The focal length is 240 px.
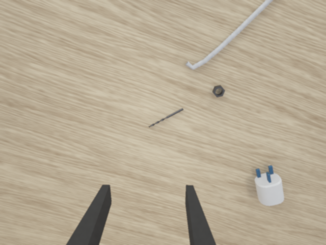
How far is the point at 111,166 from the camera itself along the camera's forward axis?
0.420 m

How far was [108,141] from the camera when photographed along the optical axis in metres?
0.401

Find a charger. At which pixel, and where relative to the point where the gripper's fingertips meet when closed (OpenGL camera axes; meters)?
(269,187), offset (0.187, -0.065, -0.248)

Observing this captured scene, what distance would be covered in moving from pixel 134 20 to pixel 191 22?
0.262 ft

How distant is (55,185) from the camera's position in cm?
43.5

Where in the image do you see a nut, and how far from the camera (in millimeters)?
(220, 93), 365 millimeters

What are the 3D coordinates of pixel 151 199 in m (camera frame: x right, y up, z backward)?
(-0.022, -0.146, -0.448)

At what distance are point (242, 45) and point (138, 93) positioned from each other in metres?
0.170

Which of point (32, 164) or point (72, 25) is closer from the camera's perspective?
point (72, 25)

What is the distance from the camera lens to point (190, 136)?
15.67 inches

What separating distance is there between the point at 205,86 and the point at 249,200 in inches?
9.55

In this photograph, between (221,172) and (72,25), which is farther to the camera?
(221,172)

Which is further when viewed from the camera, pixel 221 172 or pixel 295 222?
pixel 295 222

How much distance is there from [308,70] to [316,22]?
0.068 m

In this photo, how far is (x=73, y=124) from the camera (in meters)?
0.389

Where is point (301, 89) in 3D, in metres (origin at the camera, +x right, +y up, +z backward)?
(0.217, 0.050, -0.368)

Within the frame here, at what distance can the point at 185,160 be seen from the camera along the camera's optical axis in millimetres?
416

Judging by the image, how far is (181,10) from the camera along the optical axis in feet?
1.064

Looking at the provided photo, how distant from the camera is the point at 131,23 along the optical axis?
1.084 feet
